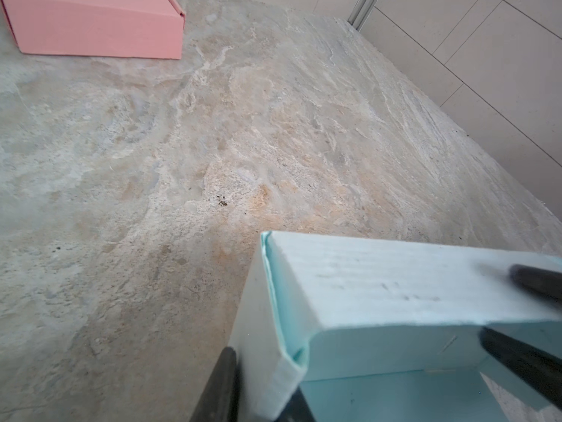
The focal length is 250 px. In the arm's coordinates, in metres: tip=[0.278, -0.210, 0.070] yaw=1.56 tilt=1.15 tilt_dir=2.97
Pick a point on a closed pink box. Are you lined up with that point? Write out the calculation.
Closed pink box: pixel (97, 21)
Going straight down, the gripper lands at: (248, 360)
Gap right in the picture ≈ -0.136 m
Gap up in the picture ≈ 0.259 m
Picture right, in the arm's axes = (cos(yaw), sin(yaw)) = (cos(1.56), sin(1.56)) = (0.011, 1.000)
Picture up, in the arm's axes = (-sin(yaw), cos(yaw)) = (-1.000, 0.011)
Move = gap right · picture right + gap up · picture up = -0.136 · (0.011, 1.000) + 0.259 · (-1.000, 0.011) = (-0.260, -0.133) m
Goal = tip + move = (0.278, -0.210) + (-0.260, -0.133) = (0.018, -0.343) m
Distance to move = √((-0.260)² + (-0.133)²) = 0.292 m
Lined up (within 0.02 m)? 0.292 ≥ 0.02, so no
